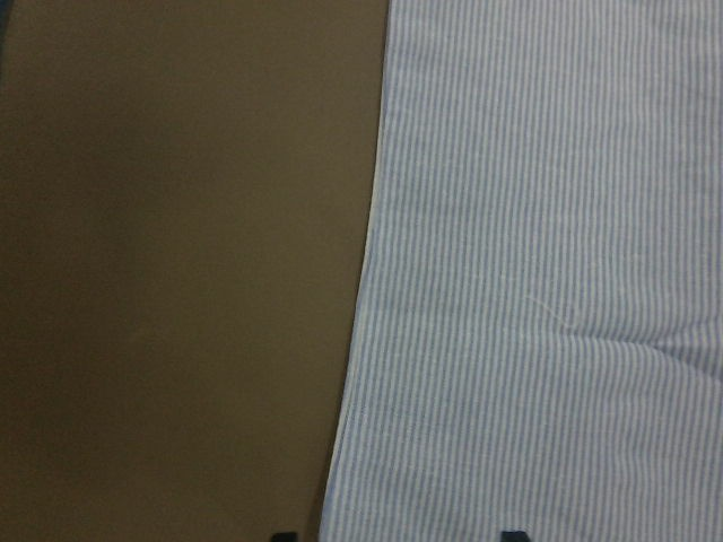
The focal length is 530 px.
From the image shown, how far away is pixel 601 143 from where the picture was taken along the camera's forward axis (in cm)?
19.1

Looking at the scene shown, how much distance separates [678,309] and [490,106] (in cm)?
9.7

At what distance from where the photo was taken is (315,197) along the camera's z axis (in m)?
0.183

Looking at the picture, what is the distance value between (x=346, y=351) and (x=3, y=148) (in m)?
0.137

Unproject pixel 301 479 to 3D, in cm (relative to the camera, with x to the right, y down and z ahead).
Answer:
(-2.0, 6.6, 16.8)

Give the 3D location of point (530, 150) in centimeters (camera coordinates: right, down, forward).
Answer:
(6.0, -4.4, 18.9)

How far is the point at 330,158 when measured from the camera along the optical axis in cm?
18.6

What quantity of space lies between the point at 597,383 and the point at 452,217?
74 mm

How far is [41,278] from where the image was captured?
0.572 ft

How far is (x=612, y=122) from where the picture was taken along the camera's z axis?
192mm

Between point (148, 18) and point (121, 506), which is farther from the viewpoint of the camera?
point (148, 18)

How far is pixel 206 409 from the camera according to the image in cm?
17.0

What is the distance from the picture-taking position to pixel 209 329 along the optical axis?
174 mm

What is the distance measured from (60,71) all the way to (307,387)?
0.466 ft

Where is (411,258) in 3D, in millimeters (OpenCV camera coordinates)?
(17, -6, 180)

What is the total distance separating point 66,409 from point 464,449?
129mm

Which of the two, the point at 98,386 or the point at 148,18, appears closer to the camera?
the point at 98,386

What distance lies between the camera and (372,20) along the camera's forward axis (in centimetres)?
19.5

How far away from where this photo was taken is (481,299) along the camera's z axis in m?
0.179

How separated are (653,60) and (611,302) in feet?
0.311
